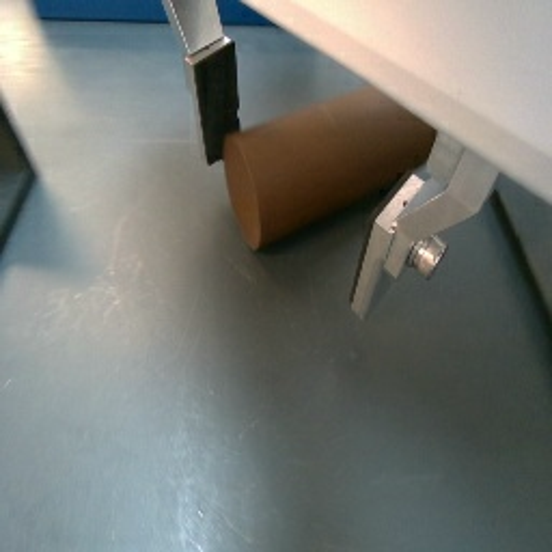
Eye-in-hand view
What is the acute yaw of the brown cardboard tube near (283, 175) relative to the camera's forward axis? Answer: 66 degrees
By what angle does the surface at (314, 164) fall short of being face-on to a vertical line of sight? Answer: 44 degrees
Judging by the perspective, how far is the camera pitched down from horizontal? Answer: 53 degrees
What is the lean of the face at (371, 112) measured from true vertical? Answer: 73 degrees
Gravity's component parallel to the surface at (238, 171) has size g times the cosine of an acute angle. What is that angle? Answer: 2 degrees
